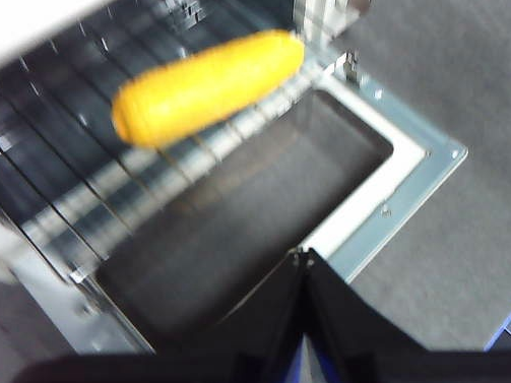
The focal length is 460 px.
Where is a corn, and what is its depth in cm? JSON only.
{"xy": [172, 101], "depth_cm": 27.5}
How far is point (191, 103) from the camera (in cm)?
28.1
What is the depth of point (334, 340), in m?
0.081
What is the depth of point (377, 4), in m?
0.473
